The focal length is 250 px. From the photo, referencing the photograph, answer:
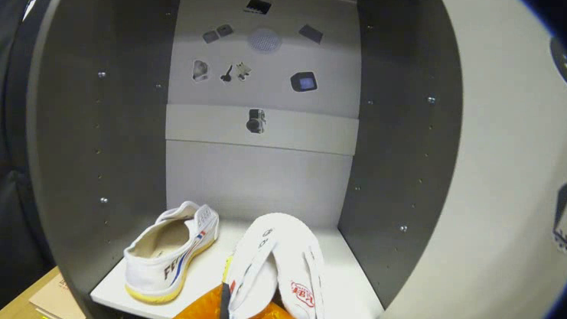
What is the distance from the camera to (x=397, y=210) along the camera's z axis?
0.272 meters

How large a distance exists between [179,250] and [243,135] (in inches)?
10.14

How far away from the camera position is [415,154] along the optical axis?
0.252m

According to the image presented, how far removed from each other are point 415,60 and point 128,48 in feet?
1.120

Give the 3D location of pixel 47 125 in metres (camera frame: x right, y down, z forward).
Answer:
(-0.180, -0.039, 0.130)

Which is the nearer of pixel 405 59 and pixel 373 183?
pixel 405 59

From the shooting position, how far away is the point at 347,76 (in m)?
0.425

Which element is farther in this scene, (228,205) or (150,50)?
(228,205)

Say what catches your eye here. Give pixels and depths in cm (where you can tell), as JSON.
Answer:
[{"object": "shoe", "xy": [278, 271]}, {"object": "cabinet", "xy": [75, 126], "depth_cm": 16.8}]

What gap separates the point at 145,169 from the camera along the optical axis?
0.330m

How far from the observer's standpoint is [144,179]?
1.074ft

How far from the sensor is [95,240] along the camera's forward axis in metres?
0.198

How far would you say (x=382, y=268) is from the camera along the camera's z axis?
0.876 ft

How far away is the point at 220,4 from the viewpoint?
15.15 inches

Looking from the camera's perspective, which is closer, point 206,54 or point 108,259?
point 108,259

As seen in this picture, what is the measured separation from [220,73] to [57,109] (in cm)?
30.3

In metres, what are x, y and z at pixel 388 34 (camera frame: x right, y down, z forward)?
(0.163, -0.206, 0.297)

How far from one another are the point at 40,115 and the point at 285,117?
1.173 feet
